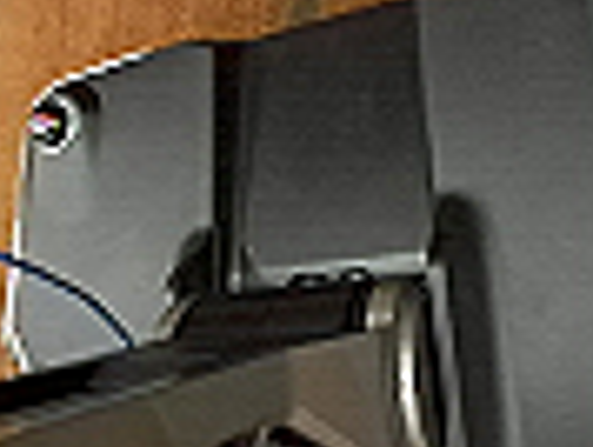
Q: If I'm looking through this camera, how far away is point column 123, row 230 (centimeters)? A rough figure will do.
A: 55 cm.
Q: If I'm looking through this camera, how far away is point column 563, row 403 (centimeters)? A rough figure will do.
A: 35 cm.
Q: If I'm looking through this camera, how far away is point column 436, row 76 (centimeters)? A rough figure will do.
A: 43 cm.
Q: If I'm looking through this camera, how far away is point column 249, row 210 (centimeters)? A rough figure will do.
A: 53 cm.
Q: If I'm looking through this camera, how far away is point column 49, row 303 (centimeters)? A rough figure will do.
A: 58 cm.
